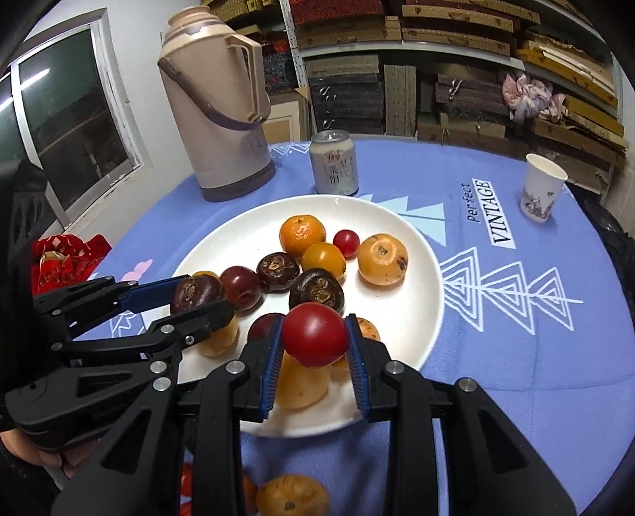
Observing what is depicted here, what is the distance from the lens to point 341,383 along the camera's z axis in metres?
0.154

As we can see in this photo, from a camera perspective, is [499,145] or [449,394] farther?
[499,145]

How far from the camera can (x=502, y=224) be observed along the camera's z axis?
249 mm

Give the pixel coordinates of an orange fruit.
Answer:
(292,496)

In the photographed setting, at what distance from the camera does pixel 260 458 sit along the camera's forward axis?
5.07 inches

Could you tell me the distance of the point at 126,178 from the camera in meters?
0.986

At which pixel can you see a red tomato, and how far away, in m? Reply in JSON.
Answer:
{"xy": [314, 334], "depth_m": 0.100}

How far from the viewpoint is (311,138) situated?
31.2cm

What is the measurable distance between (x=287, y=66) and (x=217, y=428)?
1506 mm

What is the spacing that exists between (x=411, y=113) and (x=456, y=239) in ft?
3.577

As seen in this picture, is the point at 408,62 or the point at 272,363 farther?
the point at 408,62

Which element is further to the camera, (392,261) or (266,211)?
(266,211)

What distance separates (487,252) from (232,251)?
0.973ft

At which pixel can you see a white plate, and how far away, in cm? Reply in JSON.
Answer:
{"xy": [413, 254], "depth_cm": 20.8}

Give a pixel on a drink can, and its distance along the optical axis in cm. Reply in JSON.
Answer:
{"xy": [333, 163], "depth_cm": 30.4}

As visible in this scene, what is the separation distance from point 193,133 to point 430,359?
1.439 ft

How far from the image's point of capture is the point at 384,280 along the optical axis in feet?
0.638

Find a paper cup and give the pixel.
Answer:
(542, 187)

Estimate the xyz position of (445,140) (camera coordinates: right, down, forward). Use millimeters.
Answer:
(648, -596, 968)

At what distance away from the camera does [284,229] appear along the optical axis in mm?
237

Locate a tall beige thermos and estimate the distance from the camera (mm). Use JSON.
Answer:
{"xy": [222, 103], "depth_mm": 302}

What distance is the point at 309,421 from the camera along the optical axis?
123 millimetres

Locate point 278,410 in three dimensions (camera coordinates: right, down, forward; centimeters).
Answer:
(-2.4, 10.1, 14.3)
